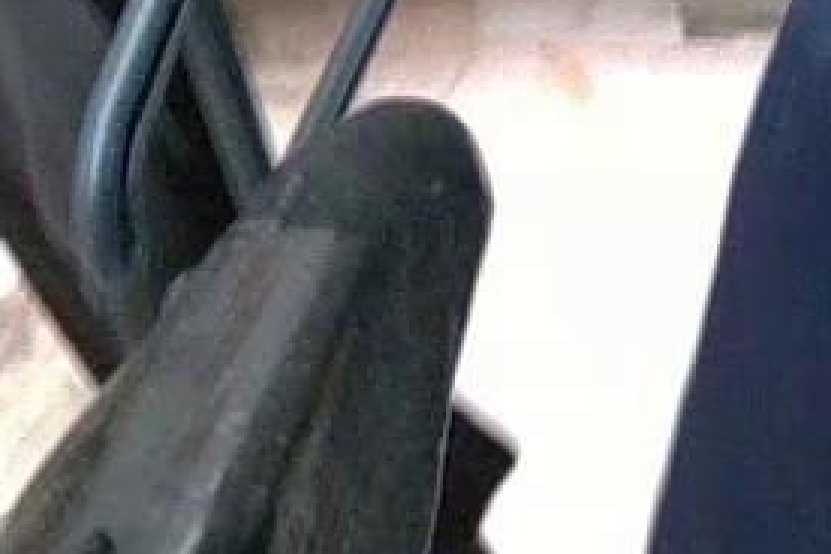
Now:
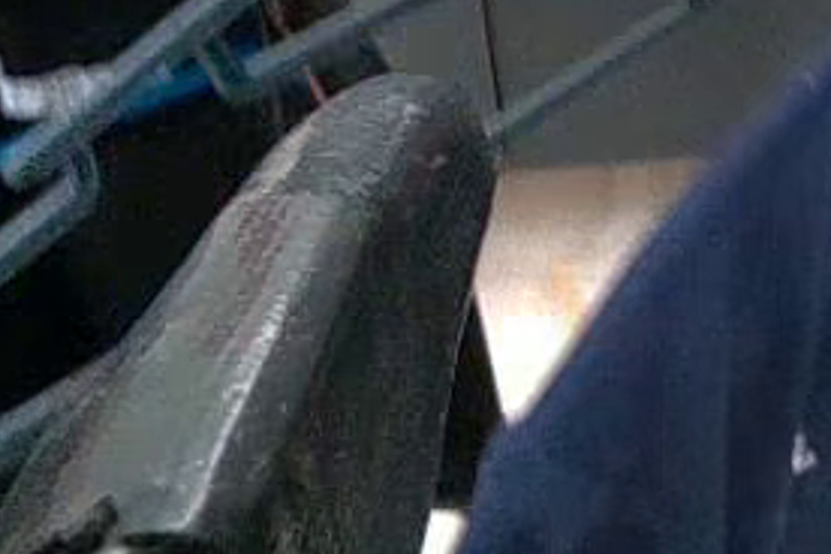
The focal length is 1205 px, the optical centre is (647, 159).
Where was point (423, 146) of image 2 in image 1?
on the gripper
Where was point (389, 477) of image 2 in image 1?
on the gripper
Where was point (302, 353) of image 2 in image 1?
on the gripper
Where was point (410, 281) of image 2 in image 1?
on the gripper
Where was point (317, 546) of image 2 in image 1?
on the gripper
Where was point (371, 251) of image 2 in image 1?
on the gripper
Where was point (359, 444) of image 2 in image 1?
on the gripper
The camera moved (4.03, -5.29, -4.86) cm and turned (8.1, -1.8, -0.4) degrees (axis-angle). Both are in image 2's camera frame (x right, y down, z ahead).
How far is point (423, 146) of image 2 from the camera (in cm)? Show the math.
Same point in image 1: it moves with the camera, so can't triangulate
Depth by eye ≈ 8.4 cm
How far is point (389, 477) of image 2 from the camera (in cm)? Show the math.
Same point in image 1: it moves with the camera, so can't triangulate
Depth by eye ≈ 7.3 cm
